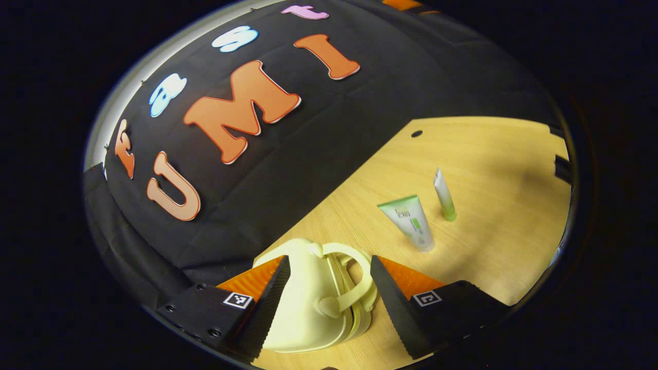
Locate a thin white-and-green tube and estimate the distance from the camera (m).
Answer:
[444, 195], 0.212 m

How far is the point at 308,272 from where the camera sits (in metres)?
0.21

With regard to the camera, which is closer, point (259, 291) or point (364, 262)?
point (259, 291)

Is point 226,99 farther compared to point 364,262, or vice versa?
point 226,99

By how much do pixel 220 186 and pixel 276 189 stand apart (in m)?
0.22

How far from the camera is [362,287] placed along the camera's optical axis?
195 mm

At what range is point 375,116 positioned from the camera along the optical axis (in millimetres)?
578

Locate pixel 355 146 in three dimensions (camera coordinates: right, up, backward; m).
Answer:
(0.104, 0.174, -0.602)

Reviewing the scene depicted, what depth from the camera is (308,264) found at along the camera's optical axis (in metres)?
0.23

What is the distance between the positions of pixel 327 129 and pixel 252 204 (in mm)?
417

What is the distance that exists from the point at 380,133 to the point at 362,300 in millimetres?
632

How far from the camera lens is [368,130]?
0.59 metres

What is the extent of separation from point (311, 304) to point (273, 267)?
0.11 meters

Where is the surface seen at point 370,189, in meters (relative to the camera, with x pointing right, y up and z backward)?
(0.134, -0.012, -0.513)

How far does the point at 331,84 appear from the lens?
0.48 meters

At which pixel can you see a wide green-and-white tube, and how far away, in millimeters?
(411, 221), 196 millimeters

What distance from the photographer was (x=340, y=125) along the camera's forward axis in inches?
21.80

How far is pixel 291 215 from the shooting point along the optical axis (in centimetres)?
62.8

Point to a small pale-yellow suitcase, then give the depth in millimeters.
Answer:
(308, 303), 160 millimeters

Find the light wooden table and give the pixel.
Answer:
[493, 169]

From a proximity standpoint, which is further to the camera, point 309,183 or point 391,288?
point 309,183
